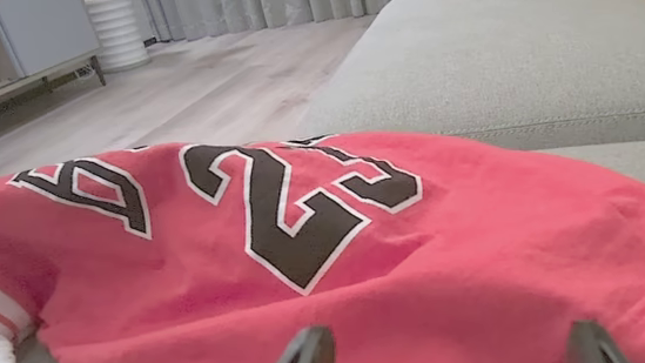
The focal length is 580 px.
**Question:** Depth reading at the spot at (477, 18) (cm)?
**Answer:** 92.1 centimetres.

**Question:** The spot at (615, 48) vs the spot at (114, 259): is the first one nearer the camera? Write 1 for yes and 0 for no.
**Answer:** 0

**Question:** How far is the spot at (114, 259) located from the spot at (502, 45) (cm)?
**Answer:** 58.7 centimetres.

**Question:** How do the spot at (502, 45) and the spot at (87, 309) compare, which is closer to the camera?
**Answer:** The spot at (87, 309).

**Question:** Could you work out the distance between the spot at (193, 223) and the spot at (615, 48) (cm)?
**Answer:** 56.7 centimetres.

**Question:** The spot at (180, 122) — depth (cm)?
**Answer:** 224.2 centimetres.

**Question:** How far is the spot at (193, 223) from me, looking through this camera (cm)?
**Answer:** 26.2 centimetres.

